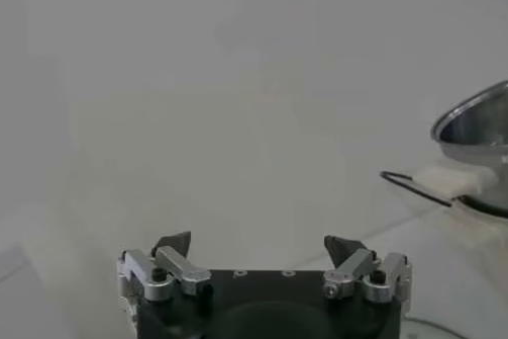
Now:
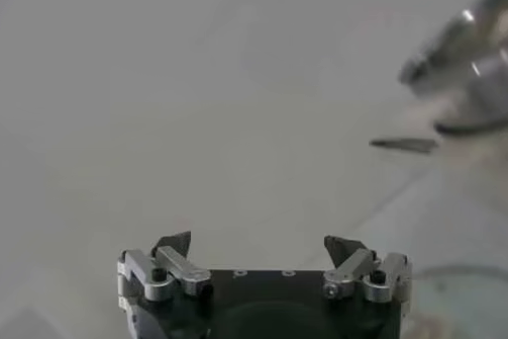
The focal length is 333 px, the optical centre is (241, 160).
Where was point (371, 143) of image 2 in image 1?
[380, 175]
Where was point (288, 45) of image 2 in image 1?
[329, 57]
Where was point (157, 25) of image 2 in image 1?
[204, 2]
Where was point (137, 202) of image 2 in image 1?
[142, 171]
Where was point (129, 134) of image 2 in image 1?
[150, 103]
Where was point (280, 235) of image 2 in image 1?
[270, 237]
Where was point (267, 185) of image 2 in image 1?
[270, 187]
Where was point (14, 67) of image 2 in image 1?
[51, 5]
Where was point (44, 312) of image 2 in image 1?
[29, 249]
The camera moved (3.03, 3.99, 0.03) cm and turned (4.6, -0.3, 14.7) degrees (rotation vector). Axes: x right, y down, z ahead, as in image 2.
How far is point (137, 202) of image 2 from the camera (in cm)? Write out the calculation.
Same point in image 1: (142, 171)
Lens distortion: small
With the camera's turn undone = (142, 171) rotated by (-4.6, 0.3, -14.7) degrees = (153, 222)
Parallax in y = 222 - 202 = 20 px
Pixels from centre = 222 - 160 = 62 px
Depth = (focal length * move down - pixels from centre * move ahead) / parallax = (333 * 3.99 - 62 * 0.03) / 20 = (1328.67 - 1.86) / 20 = 1326.81 / 20 = 66.3 cm
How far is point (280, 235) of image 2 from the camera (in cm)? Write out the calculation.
Same point in image 1: (270, 237)
Lens distortion: small
With the camera's turn undone = (270, 237) rotated by (-4.6, 0.3, -14.7) degrees = (295, 255)
Parallax in y = 255 - 235 = 20 px
Pixels from centre = 255 - 160 = 95 px
Depth = (focal length * move down - pixels from centre * move ahead) / parallax = (333 * 3.99 - 95 * 0.03) / 20 = (1328.67 - 2.85) / 20 = 1325.82 / 20 = 66.3 cm
